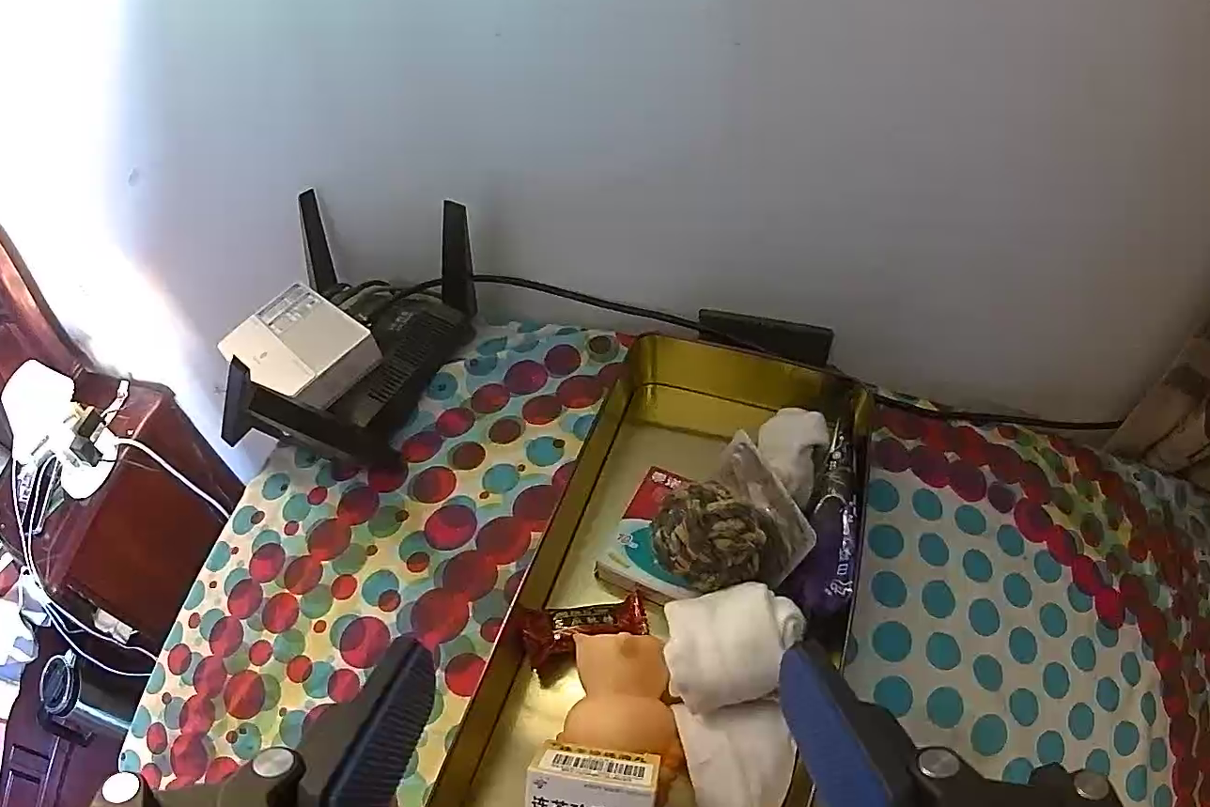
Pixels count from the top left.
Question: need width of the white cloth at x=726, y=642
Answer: It measures about 6 centimeters.

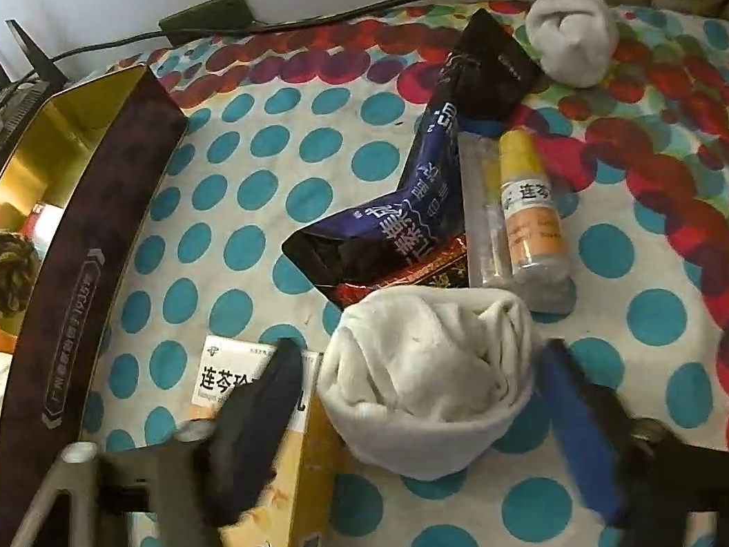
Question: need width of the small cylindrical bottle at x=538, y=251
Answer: It measures about 2 centimeters.

